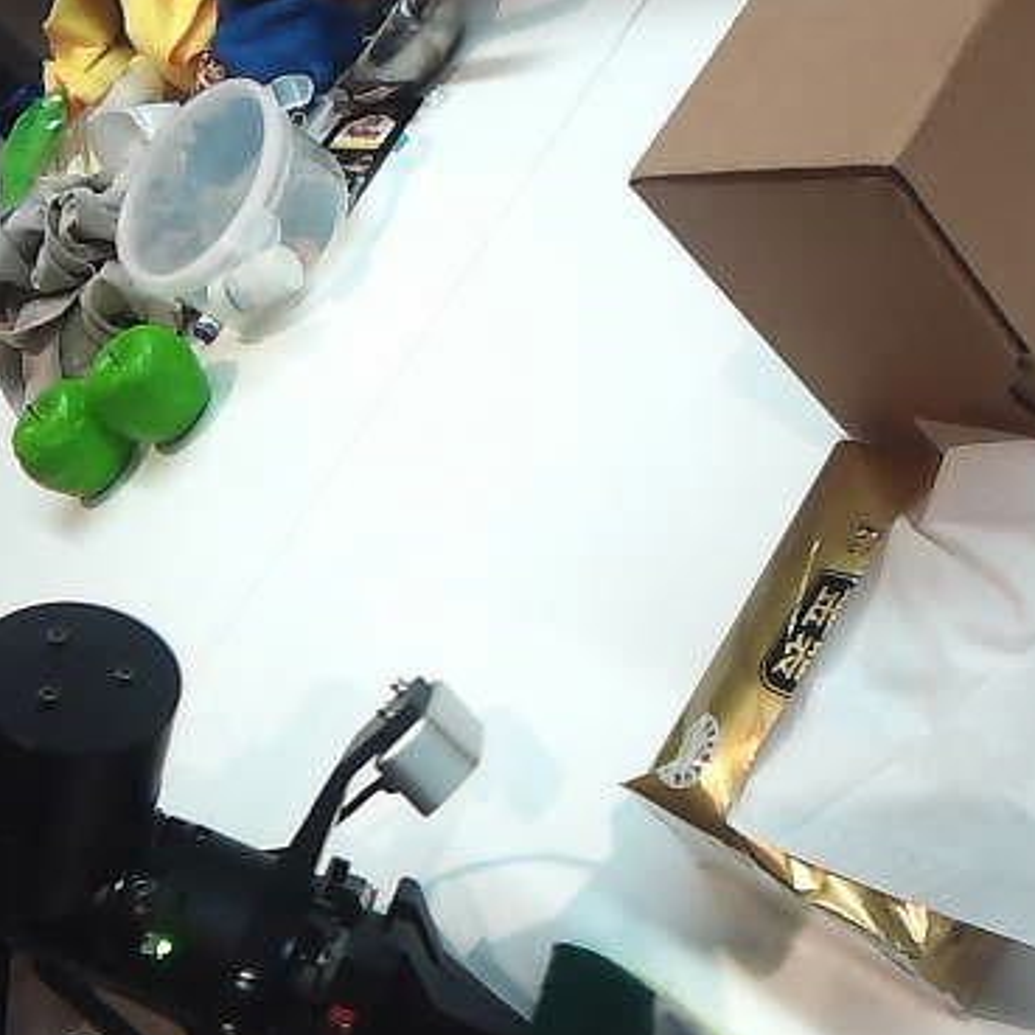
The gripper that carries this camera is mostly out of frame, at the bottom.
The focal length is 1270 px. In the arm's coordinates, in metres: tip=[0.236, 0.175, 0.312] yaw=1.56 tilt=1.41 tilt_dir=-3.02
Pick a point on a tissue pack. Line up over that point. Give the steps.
Tissue pack: at (868, 483)
Spot straight below the gripper: below the picture
Error right in the picture ≈ 0.013 m
Error up in the picture ≈ 0.246 m
Picture right, in the arm's axes = (cos(yaw), sin(yaw)) = (cos(1.56), sin(1.56)) = (0.011, 1.000)
Picture up, in the arm's axes = (-sin(yaw), cos(yaw)) = (-1.000, 0.011)
Move = error right · picture right + error up · picture up = 0.013 · (0.011, 1.000) + 0.246 · (-1.000, 0.011) = (-0.246, 0.016) m
Target = tip + move = (0.236, 0.175) + (-0.246, 0.016) = (-0.010, 0.191) m
Distance to move = √((-0.246)² + 0.016²) = 0.247 m
Lined up already (within 0.02 m)? 0.247 ≥ 0.02, so no
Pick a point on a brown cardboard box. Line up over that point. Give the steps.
Brown cardboard box: at (955, 161)
Spot straight below the gripper: below the picture
Error right in the picture ≈ 0.075 m
Error up in the picture ≈ 0.222 m
Picture right, in the arm's axes = (cos(yaw), sin(yaw)) = (cos(1.56), sin(1.56)) = (0.011, 1.000)
Picture up, in the arm's axes = (-sin(yaw), cos(yaw)) = (-1.000, 0.011)
Move = error right · picture right + error up · picture up = 0.075 · (0.011, 1.000) + 0.222 · (-1.000, 0.011) = (-0.221, 0.077) m
Target = tip + move = (0.236, 0.175) + (-0.221, 0.077) = (0.015, 0.252) m
Distance to move = √((-0.221)² + 0.077²) = 0.234 m
Lined up already (within 0.02 m)? 0.234 ≥ 0.02, so no
